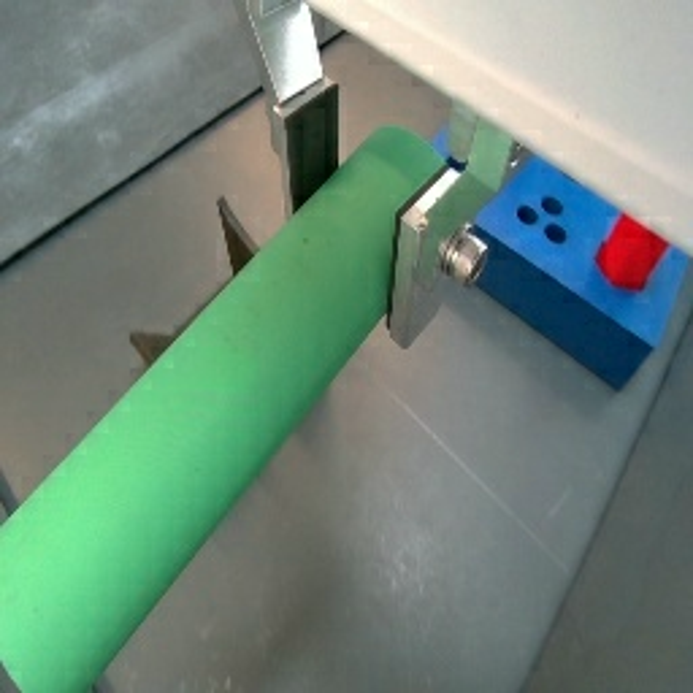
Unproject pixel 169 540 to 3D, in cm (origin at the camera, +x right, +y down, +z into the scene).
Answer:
(-4.5, 3.9, 11.2)

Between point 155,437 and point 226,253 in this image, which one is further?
point 226,253

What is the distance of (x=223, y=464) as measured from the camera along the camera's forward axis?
11.7 cm

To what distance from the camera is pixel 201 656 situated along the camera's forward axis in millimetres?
270

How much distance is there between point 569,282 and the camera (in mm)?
338

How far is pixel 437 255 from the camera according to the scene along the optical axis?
0.122 meters

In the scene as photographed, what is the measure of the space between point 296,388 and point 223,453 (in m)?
0.025

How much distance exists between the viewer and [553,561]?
0.965 feet

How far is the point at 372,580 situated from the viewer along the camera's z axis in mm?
290

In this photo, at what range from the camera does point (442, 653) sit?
27.1 centimetres

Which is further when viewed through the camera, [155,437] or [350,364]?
[350,364]

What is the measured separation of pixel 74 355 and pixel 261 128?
280mm

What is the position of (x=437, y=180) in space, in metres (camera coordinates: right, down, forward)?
(0.027, -0.035, 0.118)

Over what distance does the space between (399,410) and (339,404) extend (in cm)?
4.9

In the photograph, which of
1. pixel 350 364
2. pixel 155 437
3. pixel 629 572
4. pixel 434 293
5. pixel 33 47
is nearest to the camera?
pixel 155 437

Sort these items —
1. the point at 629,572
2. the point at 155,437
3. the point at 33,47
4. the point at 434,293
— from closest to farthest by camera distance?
the point at 155,437
the point at 434,293
the point at 629,572
the point at 33,47

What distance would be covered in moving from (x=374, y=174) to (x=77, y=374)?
0.328m

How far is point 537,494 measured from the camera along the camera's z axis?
315 millimetres

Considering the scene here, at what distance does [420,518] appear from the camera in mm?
308

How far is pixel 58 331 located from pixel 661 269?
52.2 centimetres

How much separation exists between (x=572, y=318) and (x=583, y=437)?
0.240 feet

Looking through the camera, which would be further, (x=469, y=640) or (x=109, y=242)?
(x=109, y=242)

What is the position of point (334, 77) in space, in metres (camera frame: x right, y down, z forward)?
(-0.006, -0.264, 0.550)
